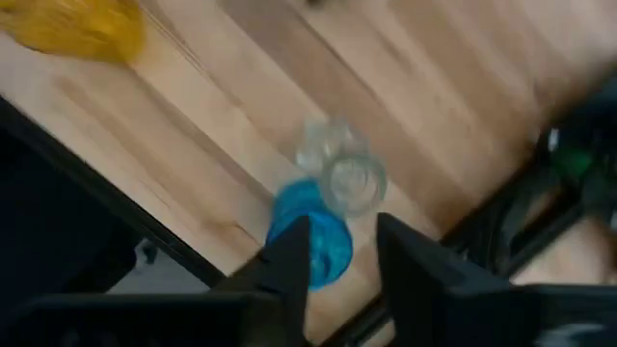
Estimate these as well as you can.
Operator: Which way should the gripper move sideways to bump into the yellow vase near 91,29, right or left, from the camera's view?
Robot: left
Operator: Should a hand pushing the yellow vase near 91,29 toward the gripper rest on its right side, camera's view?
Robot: no
